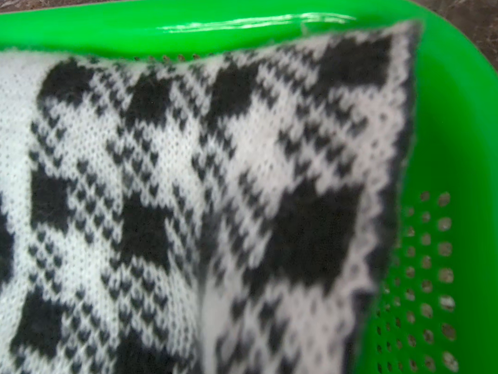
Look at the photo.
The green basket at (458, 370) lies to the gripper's right.
